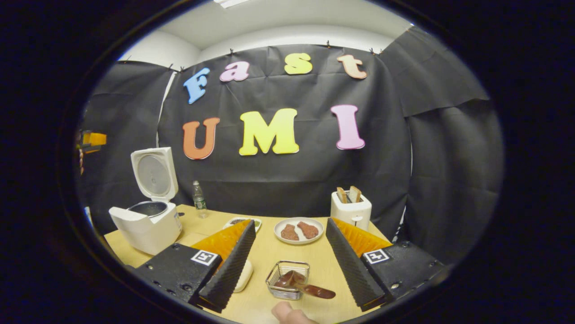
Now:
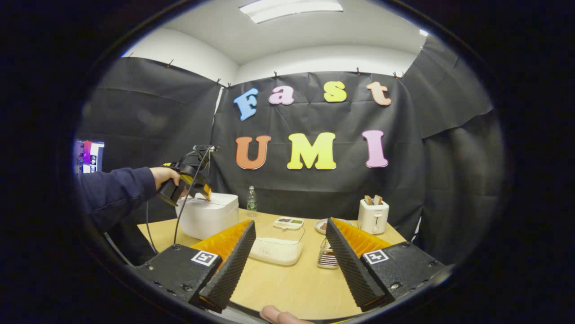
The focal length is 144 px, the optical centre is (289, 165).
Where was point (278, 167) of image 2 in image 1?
[229, 154]
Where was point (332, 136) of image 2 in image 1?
[293, 112]
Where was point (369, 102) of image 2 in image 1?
[340, 75]
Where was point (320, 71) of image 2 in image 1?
[282, 44]
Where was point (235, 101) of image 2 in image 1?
[185, 83]
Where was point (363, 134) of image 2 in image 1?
[332, 109]
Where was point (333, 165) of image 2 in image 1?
[295, 148]
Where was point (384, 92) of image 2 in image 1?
[358, 65]
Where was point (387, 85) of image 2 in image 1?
[361, 59]
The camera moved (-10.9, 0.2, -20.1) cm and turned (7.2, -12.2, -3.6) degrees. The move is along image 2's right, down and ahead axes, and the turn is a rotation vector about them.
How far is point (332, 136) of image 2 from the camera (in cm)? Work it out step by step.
Same point in image 1: (293, 112)
Lens distortion: too large to triangulate
Estimated depth ≈ 105.3 cm
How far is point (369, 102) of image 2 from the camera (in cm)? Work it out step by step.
Same point in image 1: (340, 75)
Lens distortion: too large to triangulate
Estimated depth ≈ 97.5 cm
